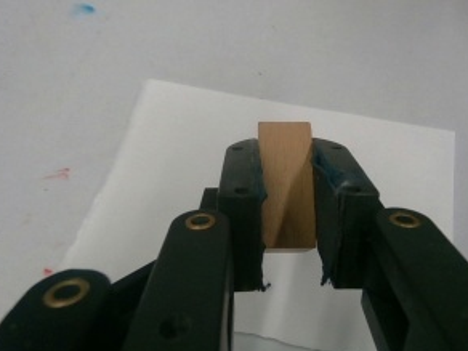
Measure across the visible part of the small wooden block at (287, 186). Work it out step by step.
Actual size ≈ 3.8 cm
Edge pixels: (285, 123), (289, 248)
Apparent size = √((289 - 285)² + (248 - 123)²) = 125 px
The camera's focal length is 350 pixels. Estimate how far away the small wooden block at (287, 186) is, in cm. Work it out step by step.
Depth = focal length × actual size / apparent size = 350 × 3.8 / 125 = 10.6 cm
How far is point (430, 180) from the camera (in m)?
0.154
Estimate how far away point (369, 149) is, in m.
0.158
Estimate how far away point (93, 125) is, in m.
0.164
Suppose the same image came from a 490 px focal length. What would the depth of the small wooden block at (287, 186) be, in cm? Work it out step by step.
Depth = focal length × actual size / apparent size = 490 × 3.8 / 125 = 14.9 cm
